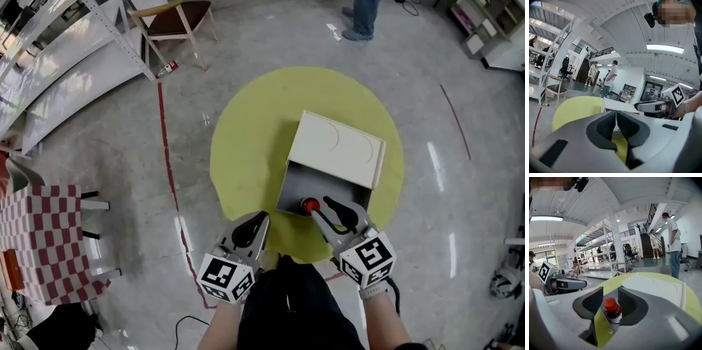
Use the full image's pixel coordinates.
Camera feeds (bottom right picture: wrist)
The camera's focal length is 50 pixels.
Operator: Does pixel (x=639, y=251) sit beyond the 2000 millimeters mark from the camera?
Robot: Yep
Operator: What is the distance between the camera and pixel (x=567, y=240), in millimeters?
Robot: 2973 millimeters
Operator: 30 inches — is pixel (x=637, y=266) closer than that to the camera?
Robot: Nope
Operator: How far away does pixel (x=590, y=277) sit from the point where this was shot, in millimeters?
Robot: 2378 millimeters
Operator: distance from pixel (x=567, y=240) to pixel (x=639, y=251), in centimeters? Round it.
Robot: 588 centimeters
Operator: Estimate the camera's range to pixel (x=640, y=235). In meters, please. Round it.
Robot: 2.93 meters
